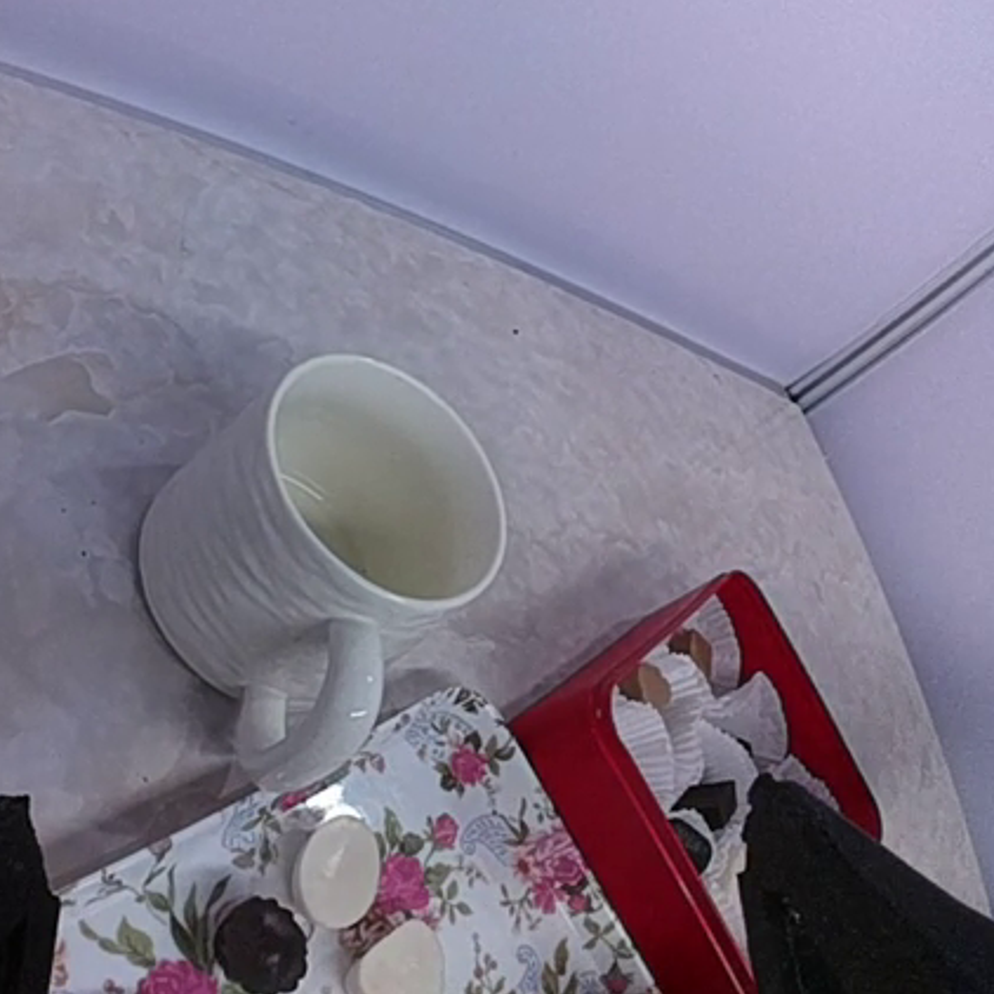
Sweeping the unfilled white paper liner at (x=750, y=714) farther from the white mug at (x=342, y=514): fingers go on which side of the unfilled white paper liner at (x=750, y=714), right or left, in the camera view?
A) right
B) left

B)

Suppose someone at the camera is told the white mug at (x=342, y=514) is leftward of the unfilled white paper liner at (x=750, y=714). Were they told the truth?
A) yes
B) no

A)

